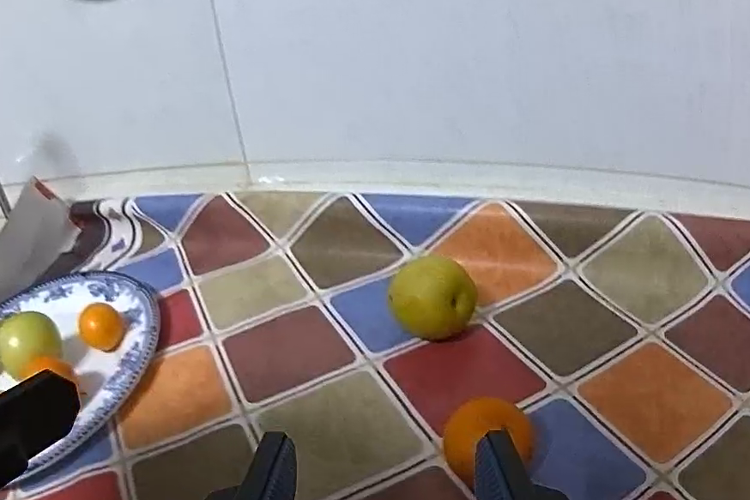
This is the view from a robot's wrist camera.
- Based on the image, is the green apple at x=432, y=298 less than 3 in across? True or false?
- true
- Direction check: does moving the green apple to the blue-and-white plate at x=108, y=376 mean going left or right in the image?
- left
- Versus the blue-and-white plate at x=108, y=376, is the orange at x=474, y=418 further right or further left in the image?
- right
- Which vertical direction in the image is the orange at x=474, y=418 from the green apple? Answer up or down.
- down
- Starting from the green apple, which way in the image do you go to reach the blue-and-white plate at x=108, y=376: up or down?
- down
